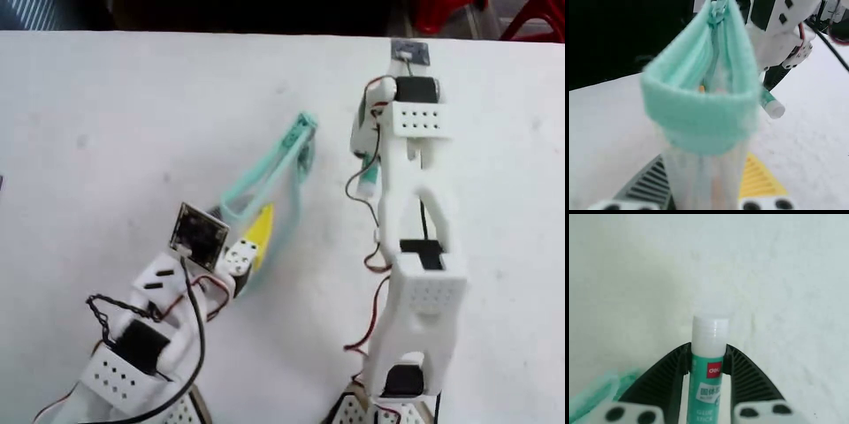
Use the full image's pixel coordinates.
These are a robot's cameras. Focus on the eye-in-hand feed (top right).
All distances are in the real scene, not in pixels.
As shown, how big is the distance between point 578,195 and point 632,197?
21.4cm

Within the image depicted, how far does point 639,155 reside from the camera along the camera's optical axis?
0.901 ft

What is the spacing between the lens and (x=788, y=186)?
0.778 ft

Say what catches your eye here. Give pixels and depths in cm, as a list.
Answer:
- stick (771,106): 22.2 cm

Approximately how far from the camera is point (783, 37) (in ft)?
0.599

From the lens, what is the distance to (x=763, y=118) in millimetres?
332

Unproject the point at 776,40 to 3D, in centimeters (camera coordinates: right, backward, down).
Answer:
(6.3, -18.4, -6.1)

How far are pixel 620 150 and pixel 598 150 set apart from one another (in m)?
0.032

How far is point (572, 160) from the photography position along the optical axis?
0.895ft

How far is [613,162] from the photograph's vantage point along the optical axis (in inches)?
10.57

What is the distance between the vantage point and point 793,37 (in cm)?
18.3

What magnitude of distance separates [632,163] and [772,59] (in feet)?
0.715

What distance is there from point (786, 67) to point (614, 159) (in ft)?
0.821

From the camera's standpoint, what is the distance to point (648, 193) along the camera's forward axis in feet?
0.263

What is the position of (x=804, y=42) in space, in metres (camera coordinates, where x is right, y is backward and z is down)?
(0.090, -0.186, -0.059)
